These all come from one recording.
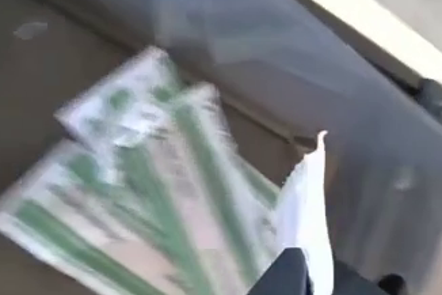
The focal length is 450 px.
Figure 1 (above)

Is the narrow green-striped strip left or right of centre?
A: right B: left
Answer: B
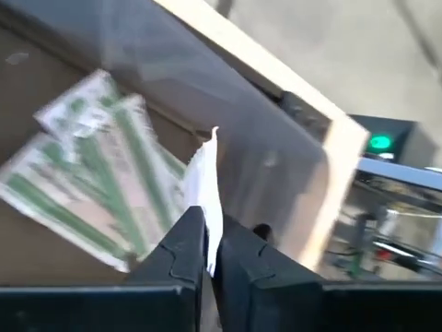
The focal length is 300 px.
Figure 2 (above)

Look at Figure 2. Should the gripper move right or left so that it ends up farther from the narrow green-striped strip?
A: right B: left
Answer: A
